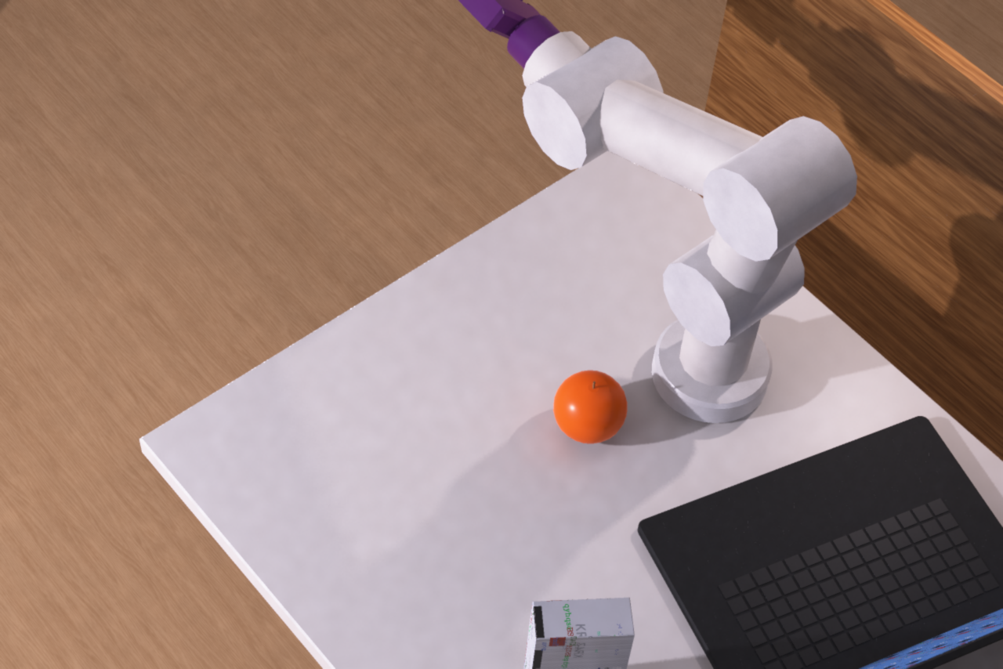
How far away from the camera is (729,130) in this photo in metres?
1.69

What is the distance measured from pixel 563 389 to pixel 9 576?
4.159ft

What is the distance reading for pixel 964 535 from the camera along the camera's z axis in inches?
72.28

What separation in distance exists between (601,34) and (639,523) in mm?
1871

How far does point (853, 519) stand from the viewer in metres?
1.84

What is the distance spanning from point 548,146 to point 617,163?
0.33m

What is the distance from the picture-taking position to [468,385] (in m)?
1.93

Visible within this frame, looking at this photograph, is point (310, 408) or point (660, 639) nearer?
point (660, 639)

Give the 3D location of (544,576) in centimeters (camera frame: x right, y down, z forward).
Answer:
(4.4, 24.3, 179.9)

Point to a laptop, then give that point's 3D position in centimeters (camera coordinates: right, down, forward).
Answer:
[839,560], at (34.2, 22.8, 181.2)

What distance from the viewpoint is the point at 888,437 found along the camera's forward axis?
6.245 ft

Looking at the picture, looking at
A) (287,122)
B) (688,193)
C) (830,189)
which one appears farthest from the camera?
(287,122)

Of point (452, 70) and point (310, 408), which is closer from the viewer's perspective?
point (310, 408)

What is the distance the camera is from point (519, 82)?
11.281 ft

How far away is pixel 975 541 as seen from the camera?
183.3 cm

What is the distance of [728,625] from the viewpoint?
1.76 metres

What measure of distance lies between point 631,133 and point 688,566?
1.435 feet

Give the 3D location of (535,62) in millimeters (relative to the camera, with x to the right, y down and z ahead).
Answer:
(34, -275, 1808)
